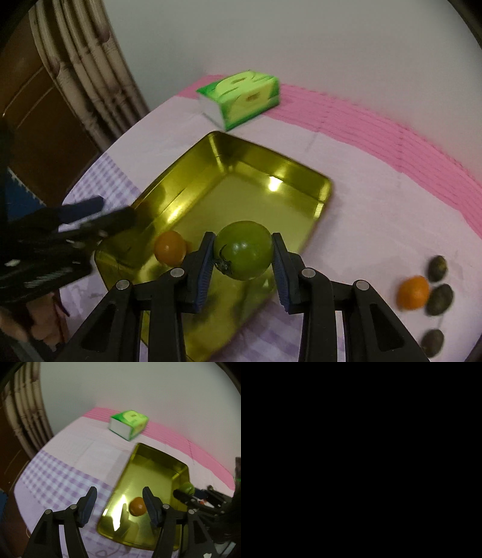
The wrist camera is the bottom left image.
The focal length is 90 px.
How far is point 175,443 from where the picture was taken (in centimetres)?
36.0

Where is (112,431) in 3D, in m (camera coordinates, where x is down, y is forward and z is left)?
(-0.123, 0.337, 0.031)

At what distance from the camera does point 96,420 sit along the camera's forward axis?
381mm

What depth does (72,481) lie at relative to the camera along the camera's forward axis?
20.5 cm

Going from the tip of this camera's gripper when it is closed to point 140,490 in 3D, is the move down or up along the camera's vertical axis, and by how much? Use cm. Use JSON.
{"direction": "down", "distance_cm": 3.0}

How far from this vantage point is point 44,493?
0.172 meters

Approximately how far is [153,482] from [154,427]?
301 mm

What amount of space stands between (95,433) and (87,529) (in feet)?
0.988

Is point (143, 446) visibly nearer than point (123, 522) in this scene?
No

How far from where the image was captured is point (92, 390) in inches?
15.44

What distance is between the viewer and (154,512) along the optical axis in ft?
0.243

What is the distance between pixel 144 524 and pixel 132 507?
5.3cm

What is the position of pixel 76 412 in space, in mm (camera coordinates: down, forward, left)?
(-381, 555, 326)

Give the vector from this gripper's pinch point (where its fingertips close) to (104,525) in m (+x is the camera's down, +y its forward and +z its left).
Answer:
(0.091, 0.029, 0.032)

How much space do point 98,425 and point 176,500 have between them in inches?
15.25

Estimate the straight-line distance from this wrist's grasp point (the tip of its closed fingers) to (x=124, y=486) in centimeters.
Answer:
9.0

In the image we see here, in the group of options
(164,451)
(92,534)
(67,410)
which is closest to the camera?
(92,534)

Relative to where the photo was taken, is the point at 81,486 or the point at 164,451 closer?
the point at 81,486

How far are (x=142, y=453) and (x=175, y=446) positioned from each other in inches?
7.73

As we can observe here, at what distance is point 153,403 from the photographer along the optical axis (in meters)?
0.361

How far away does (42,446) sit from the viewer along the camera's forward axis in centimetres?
79.1

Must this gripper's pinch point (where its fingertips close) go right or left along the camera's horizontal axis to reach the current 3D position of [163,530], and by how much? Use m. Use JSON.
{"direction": "right", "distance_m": 0.032}

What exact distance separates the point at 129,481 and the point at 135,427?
17.6cm

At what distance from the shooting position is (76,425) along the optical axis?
34.4cm

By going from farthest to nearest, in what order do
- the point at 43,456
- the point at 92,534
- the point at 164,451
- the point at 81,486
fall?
1. the point at 164,451
2. the point at 43,456
3. the point at 81,486
4. the point at 92,534

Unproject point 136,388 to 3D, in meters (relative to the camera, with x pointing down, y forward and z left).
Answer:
(-0.361, 0.328, -0.079)

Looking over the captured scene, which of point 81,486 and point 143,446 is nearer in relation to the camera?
point 81,486
